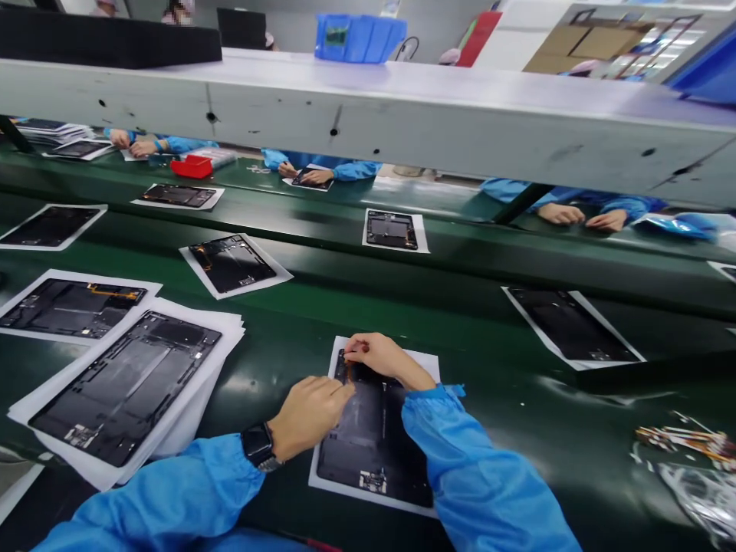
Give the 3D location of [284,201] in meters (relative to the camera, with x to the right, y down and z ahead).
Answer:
(-0.290, -0.354, 0.807)

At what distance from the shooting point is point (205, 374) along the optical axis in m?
0.303

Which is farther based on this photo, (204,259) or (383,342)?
(204,259)

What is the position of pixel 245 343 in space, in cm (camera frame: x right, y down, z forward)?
(-23.3, 17.6, 41.5)

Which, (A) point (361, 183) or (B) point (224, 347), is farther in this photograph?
(A) point (361, 183)

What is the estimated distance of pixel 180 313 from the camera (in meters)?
0.357

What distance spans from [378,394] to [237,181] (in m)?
1.007

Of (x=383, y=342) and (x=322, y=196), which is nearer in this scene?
(x=383, y=342)

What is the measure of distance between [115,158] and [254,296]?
1.112 metres

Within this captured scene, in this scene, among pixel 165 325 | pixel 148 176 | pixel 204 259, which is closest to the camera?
pixel 165 325

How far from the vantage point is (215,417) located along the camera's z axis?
0.319 metres

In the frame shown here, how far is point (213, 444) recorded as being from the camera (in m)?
0.246

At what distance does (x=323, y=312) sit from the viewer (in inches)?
20.09

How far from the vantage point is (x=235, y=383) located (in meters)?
0.363

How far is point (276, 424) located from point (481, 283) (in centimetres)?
65.7

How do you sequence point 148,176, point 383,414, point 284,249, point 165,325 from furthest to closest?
point 148,176, point 284,249, point 383,414, point 165,325

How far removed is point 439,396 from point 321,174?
3.155ft

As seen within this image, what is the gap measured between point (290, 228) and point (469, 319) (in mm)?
554

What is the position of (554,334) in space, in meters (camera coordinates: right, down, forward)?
(0.385, 0.172, 0.687)

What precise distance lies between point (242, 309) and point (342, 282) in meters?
0.255

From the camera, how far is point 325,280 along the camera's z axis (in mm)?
585

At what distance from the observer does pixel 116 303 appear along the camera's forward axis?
361 millimetres

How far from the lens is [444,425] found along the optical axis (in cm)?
32.3
